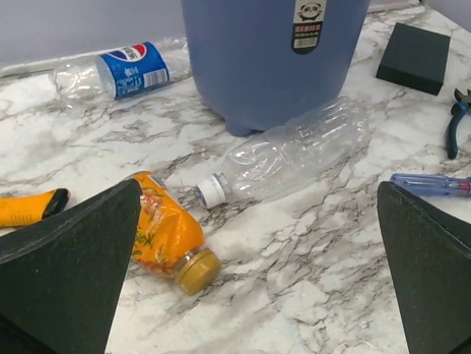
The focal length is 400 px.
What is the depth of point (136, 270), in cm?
37.2
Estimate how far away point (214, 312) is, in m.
0.351
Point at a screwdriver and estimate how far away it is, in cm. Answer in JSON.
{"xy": [461, 186], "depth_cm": 46.0}
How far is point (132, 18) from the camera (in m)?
0.626
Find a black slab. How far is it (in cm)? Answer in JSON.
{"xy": [414, 57], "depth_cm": 64.1}
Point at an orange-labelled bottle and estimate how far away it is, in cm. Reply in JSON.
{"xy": [163, 238], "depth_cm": 34.8}
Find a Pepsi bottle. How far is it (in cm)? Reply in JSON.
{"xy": [122, 73], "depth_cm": 51.6}
